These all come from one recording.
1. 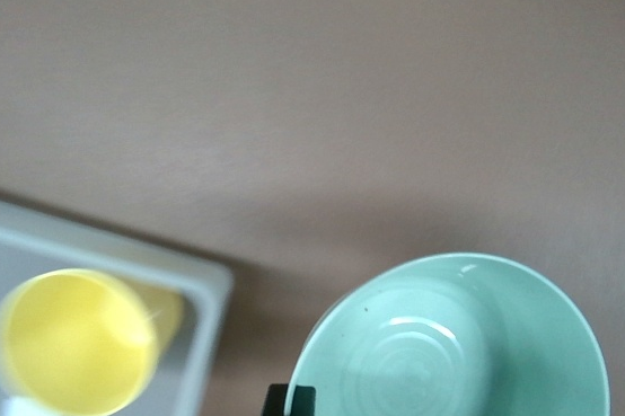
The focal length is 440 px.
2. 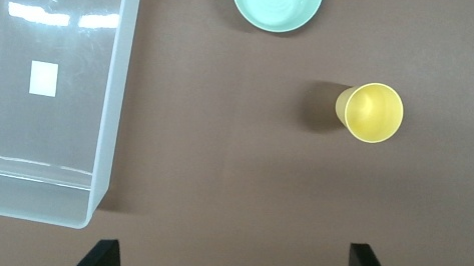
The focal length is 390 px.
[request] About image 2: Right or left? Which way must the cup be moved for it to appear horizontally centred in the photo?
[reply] left
